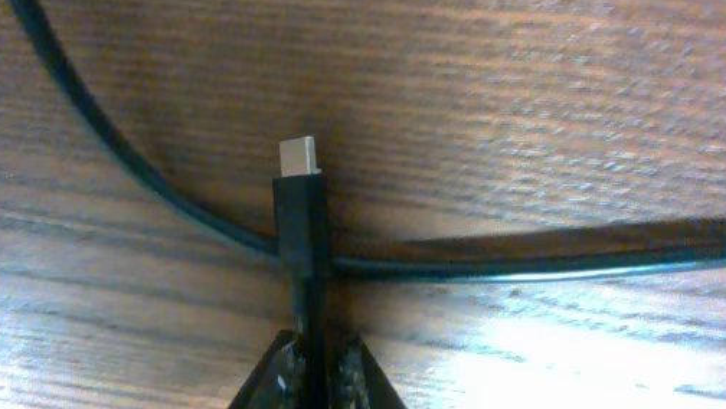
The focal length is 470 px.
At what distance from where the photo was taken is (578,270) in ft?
0.316

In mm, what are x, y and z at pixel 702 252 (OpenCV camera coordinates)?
(65, 9, 96)

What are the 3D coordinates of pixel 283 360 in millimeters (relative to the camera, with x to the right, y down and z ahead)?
(-13, 26, 78)

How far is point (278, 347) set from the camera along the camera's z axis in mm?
83

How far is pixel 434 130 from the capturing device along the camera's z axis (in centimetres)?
9.5

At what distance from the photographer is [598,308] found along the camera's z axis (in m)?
0.099

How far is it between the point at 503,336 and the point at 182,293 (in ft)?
0.226

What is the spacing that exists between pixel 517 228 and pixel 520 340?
0.92 inches

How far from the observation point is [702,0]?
3.57 inches

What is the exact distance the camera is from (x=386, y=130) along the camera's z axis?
0.095 m

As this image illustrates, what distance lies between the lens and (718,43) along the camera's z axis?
9.2cm

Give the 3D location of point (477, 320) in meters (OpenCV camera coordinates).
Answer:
(0.023, 0.024, 0.100)

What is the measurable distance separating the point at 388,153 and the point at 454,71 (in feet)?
0.068

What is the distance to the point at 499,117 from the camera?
0.309 ft

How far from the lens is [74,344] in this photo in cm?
10.3

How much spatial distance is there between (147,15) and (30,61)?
0.028 meters

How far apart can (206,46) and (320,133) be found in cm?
3.0
